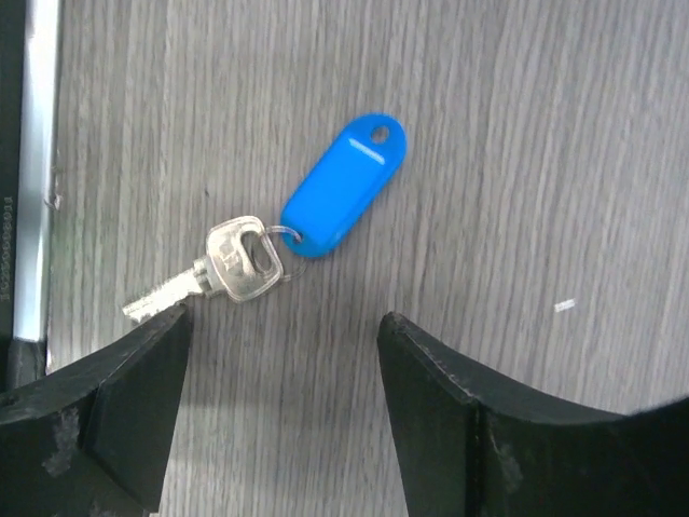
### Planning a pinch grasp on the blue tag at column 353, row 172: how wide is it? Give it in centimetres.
2.0 centimetres

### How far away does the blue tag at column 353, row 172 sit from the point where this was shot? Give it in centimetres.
13.7 centimetres

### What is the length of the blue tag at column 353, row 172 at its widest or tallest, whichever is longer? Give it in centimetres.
4.9 centimetres

